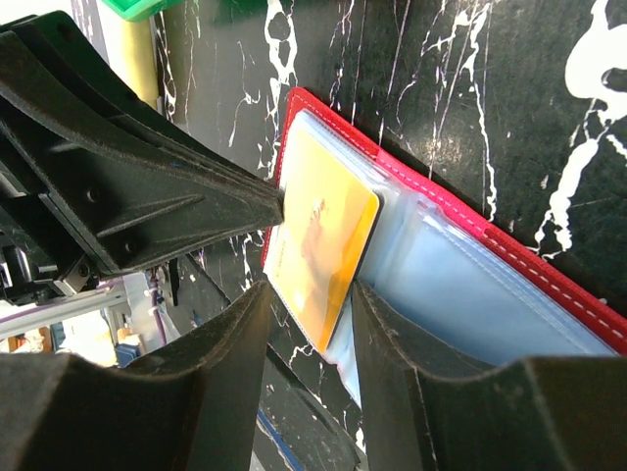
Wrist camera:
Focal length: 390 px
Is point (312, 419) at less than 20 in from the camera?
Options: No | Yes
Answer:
Yes
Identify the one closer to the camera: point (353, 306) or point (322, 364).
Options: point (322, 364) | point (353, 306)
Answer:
point (353, 306)
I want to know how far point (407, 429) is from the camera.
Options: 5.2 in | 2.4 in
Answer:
2.4 in
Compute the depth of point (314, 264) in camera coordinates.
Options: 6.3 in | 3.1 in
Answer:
6.3 in
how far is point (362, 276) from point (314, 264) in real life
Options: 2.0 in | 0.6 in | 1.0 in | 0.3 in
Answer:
1.0 in
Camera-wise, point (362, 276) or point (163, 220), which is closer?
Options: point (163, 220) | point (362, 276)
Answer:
point (362, 276)
